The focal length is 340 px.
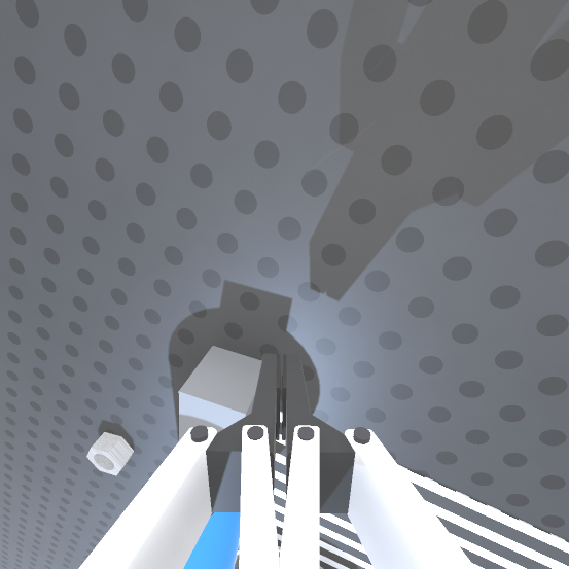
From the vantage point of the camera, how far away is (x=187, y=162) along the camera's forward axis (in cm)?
13.7

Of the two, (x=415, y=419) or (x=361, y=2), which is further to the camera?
(x=415, y=419)

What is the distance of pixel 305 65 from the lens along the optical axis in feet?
0.365

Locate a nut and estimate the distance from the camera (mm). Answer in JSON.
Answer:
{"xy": [112, 451], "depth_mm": 234}

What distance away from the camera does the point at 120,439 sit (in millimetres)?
242

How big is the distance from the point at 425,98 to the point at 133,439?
0.870 feet

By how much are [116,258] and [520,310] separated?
180 mm

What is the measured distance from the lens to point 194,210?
146 millimetres

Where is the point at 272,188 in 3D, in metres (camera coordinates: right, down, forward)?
(-0.005, -0.038, 0.133)

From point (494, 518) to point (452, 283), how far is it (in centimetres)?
14.2

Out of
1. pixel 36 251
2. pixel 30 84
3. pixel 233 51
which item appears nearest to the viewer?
pixel 233 51

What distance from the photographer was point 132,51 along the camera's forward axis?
0.124 metres

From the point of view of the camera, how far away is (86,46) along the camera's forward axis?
127mm

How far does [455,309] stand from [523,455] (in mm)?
85

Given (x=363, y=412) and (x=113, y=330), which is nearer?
(x=363, y=412)

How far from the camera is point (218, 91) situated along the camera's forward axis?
122mm

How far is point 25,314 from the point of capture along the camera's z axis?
20.9 centimetres

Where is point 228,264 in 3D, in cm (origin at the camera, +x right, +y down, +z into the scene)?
(-2.5, -0.9, 15.4)

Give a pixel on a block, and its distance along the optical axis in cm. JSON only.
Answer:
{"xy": [218, 391], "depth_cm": 15.2}
